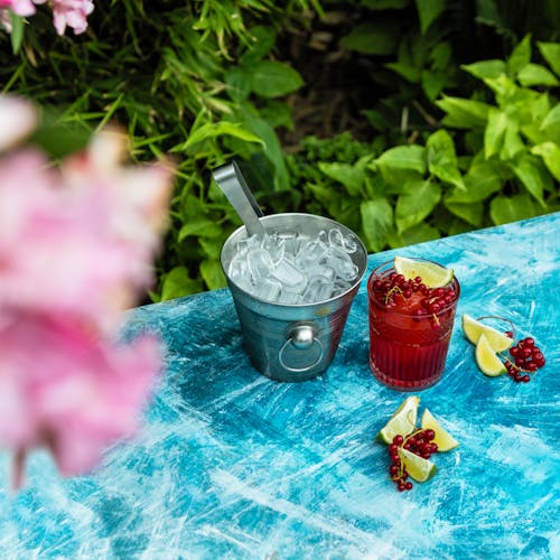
Q1. Would a 2 inches slot accommodate the drinking glass widthwise? True or false?
A1. false

Q2. In actual size, not how it looks in the picture, is the lime wedge seen at 423,271 or the galvanized metal ice bucket bigger?
A2. the galvanized metal ice bucket

Q3. check: width of the red currant sprig seen at 413,446 < 0.6 inches? True or false?
A3. false

Q4. What length does the bucket rim seen at 299,305 have? Roughly is fine.
A4. ~5 inches

Q5. Do you know how wide the metal ice bucket handle ring is? Roughly is fine.
A5. ~2 inches

Q6. How far back from the lens is the galvanized metal ice bucket? Roughly is fine.
A6. ~41 inches

